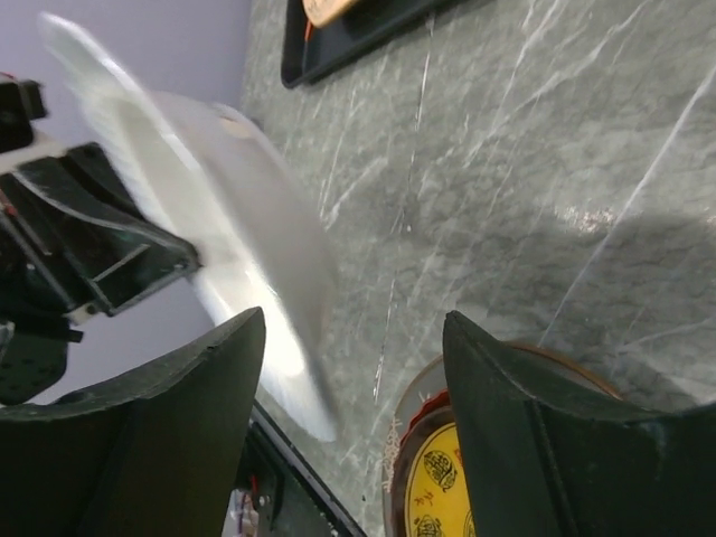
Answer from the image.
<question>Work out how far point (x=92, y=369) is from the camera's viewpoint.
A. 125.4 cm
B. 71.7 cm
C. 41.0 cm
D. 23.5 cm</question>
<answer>B.</answer>
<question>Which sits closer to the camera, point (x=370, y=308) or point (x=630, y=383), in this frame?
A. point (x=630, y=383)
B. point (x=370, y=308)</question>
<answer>A.</answer>
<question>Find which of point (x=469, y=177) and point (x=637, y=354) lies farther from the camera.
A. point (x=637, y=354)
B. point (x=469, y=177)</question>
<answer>B.</answer>
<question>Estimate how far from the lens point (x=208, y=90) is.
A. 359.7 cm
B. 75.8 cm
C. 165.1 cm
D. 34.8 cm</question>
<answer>B.</answer>
